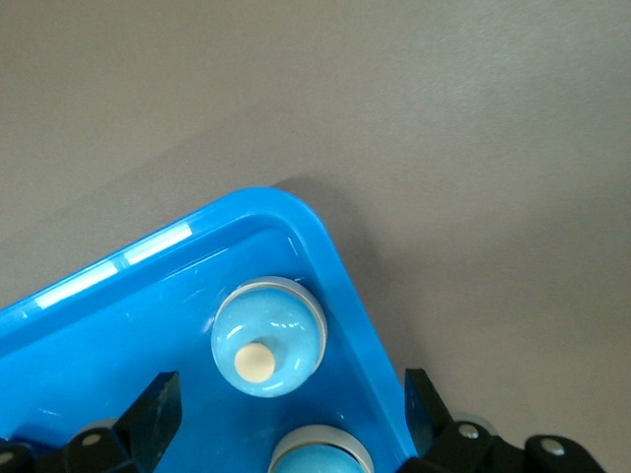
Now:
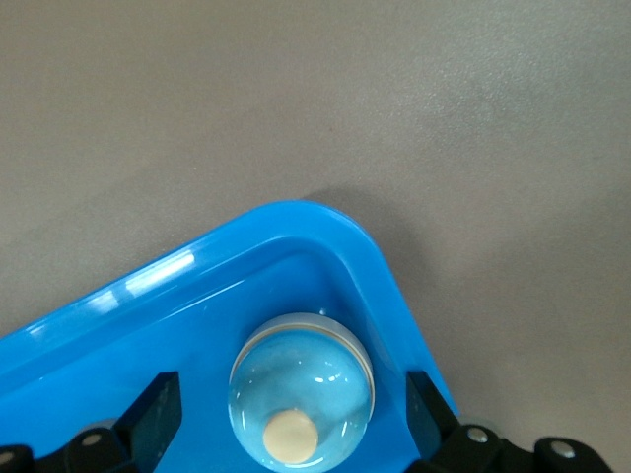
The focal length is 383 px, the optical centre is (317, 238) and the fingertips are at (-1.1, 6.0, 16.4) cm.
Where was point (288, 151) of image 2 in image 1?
[259, 148]
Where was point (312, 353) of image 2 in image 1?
[274, 304]
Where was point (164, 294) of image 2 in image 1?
[162, 257]
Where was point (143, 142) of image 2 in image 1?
[146, 139]
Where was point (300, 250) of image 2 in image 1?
[269, 226]
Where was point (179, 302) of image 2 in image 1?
[174, 266]
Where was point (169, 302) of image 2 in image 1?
[165, 266]
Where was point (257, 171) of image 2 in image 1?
[235, 164]
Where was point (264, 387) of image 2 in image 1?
[237, 328]
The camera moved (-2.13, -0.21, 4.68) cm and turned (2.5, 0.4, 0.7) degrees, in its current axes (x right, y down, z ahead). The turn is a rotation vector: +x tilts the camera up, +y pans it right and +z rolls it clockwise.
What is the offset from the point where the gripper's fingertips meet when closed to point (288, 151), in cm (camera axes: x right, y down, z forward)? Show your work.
Match in image 1: (259, 148)
Lens distortion: small
Corrected for the turn = (259, 148) rotated by (-2.5, -0.4, -0.7) degrees = (256, 166)
Shift in x = 256 - 288 = -32 px
Pixels from centre = 256 - 317 = -61 px
Depth = (focal length × move right - pixels from centre × move ahead) / shift = (383 × (-2.13) - (-61) × 4.68) / (-32) = (-815.79 - (-285.48)) / (-32) = -530.31 / (-32) = 16.6 cm
Right of the camera = (x - centre x) × depth / focal length = (288 - 317) × 16.6 / 383 = -1.3 cm
Down from the camera = (y - centre y) × depth / focal length = (151 - 238) × 16.6 / 383 = -3.8 cm
From the fingertips = (right, down, depth) - fingertips = (-1.3, -3.8, 16.6) - (-1.1, 6.0, 16.4) = (-0.2, -9.8, 0.2) cm
If I closed now, would that point be between the fingertips? no
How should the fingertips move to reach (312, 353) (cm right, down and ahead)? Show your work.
Match in image 1: (274, 304)
Lens distortion: small
Corrected for the turn = (274, 304) rotated by (-2.5, -0.4, -0.7) degrees = (272, 322)
Shift in x = 272 - 312 = -40 px
Pixels from centre = 272 - 317 = -45 px
Depth = (focal length × move right - pixels from centre × move ahead) / shift = (383 × (-2.13) - (-45) × 4.68) / (-40) = (-815.79 - (-210.6)) / (-40) = -605.19 / (-40) = 15.1 cm
Right of the camera = (x - centre x) × depth / focal length = (312 - 317) × 15.1 / 383 = -0.2 cm
Down from the camera = (y - centre y) × depth / focal length = (353 - 238) × 15.1 / 383 = 4.5 cm
From the fingertips = (right, down, depth) - fingertips = (-0.2, 4.5, 15.1) - (-1.1, 6.0, 16.4) = (0.9, -1.5, -1.3) cm
If I closed now, would that point be between the fingertips? maybe
